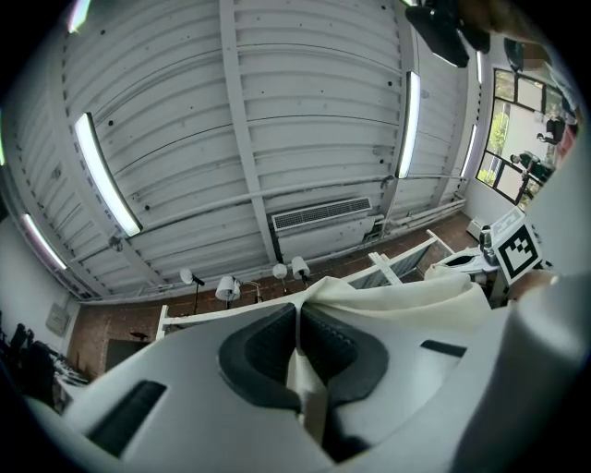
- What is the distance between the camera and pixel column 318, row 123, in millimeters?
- 1140 millimeters
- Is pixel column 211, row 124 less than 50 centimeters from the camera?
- nope
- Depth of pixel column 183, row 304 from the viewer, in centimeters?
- 153.8 centimeters
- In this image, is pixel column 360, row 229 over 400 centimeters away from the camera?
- nope
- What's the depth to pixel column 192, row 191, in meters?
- 1.205 meters
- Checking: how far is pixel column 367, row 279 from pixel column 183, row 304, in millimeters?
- 2376 millimeters
